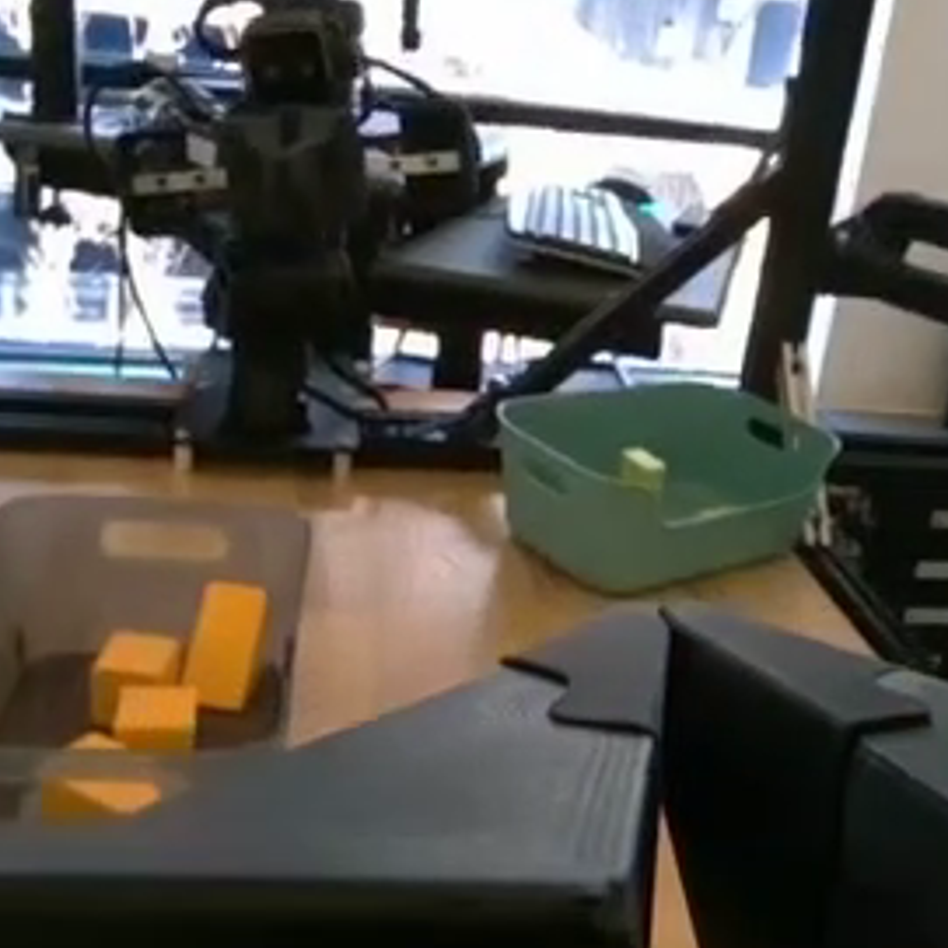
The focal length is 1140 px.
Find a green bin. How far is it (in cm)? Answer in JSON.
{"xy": [634, 540], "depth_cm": 65.9}
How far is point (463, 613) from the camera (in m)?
0.63
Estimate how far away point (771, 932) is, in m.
0.07
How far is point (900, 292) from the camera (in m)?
0.97
